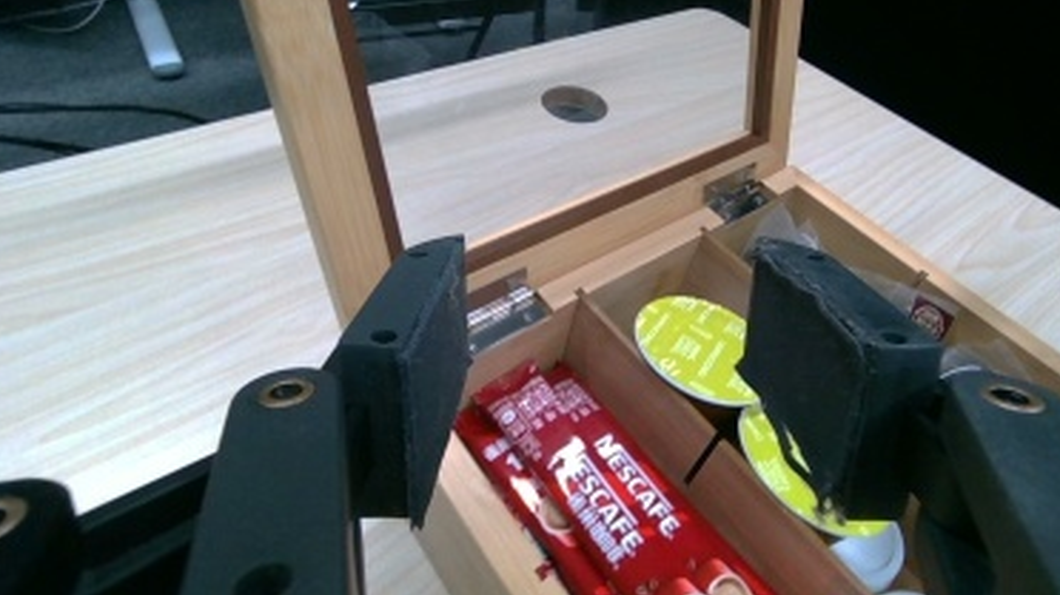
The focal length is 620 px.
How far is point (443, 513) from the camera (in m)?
0.180
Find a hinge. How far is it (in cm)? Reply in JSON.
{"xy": [511, 306], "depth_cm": 21.9}
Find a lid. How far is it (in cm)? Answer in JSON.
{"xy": [434, 155], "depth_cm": 19.7}
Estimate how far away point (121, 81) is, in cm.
143.6
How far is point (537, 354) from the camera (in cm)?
23.3
